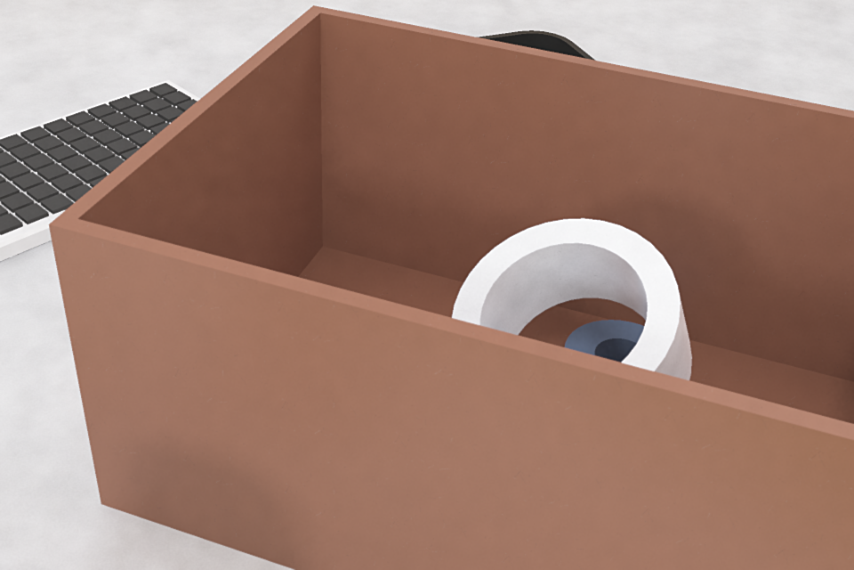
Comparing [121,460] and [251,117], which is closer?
[121,460]

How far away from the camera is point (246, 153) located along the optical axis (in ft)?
1.96

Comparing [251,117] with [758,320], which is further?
[758,320]

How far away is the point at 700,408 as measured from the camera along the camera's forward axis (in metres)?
0.39

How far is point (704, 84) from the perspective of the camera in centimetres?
59.2

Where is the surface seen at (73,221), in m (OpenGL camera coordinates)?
(-0.148, 0.027, -0.457)

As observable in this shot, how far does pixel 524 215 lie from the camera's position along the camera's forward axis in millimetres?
673

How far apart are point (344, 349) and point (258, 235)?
221 mm

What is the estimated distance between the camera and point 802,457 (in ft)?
1.26

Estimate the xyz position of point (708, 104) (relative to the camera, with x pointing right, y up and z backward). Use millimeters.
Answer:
(153, 98, -592)

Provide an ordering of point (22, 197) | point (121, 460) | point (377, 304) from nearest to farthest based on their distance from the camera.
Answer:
point (377, 304) → point (121, 460) → point (22, 197)

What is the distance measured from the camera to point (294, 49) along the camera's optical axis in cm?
62.2

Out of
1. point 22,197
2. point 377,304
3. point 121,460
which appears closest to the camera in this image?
point 377,304

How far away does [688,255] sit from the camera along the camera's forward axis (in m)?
0.65

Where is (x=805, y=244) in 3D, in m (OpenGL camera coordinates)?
(0.214, 0.023, -0.618)

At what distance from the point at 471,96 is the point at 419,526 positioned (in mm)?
272

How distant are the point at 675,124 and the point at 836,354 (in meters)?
0.17

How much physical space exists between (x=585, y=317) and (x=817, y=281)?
14.2 cm

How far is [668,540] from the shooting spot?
1.410 ft

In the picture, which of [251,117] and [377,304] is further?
[251,117]

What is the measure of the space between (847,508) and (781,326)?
0.28 m

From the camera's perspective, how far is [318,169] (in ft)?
2.30

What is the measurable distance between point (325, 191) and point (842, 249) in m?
0.32
